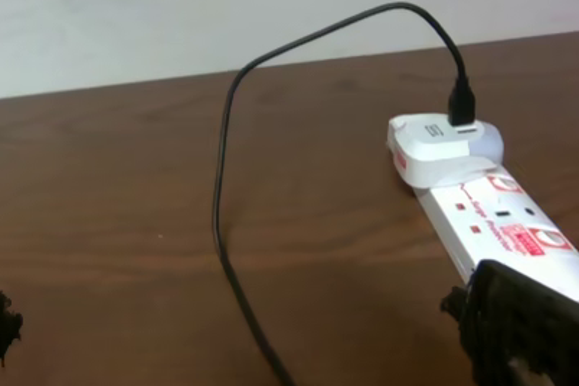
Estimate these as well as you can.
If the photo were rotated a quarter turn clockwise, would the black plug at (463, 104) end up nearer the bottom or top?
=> bottom
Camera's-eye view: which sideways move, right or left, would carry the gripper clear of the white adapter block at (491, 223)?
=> left
